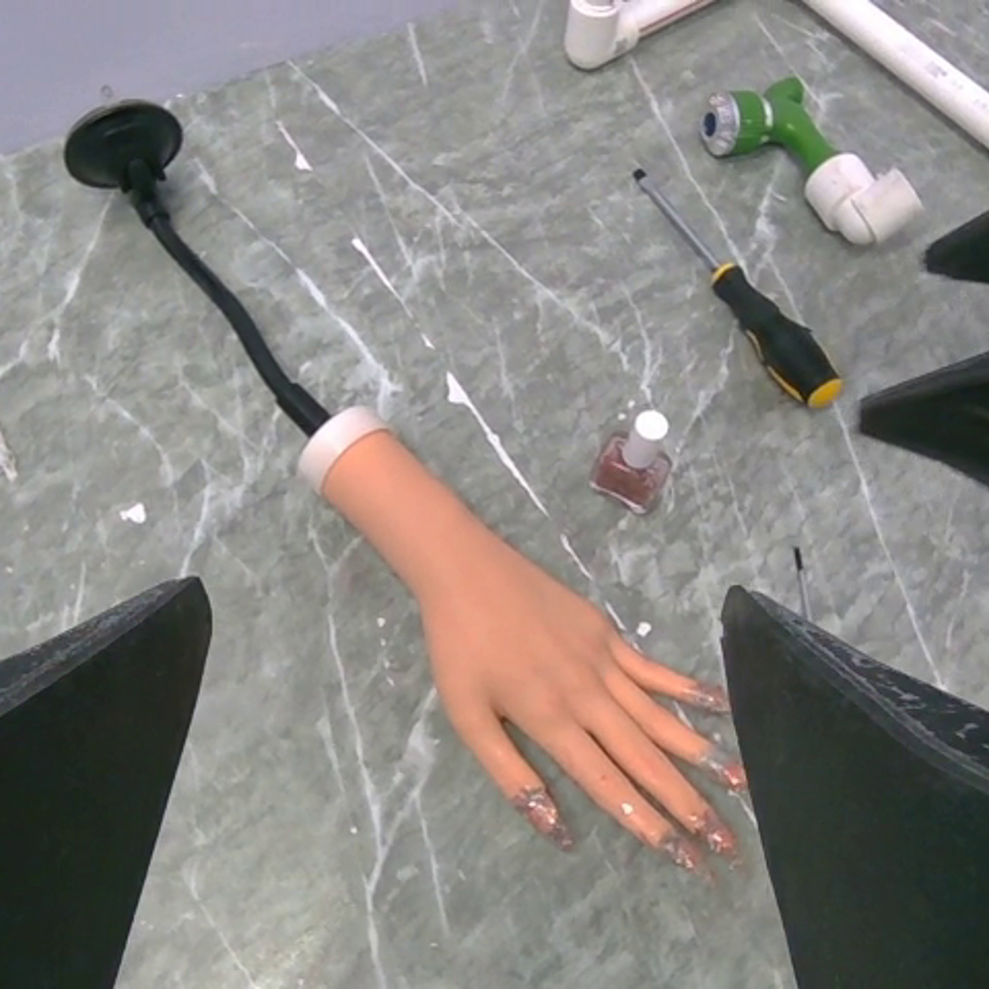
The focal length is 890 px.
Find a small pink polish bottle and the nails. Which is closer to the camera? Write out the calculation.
Small pink polish bottle: at (633, 464), depth ~ 43.4 cm
Nails: at (683, 849), depth ~ 36.7 cm
Depths: 36.7 < 43.4
Answer: nails
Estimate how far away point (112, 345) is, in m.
0.49
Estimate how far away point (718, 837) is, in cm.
38.1
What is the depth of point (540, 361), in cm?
50.3
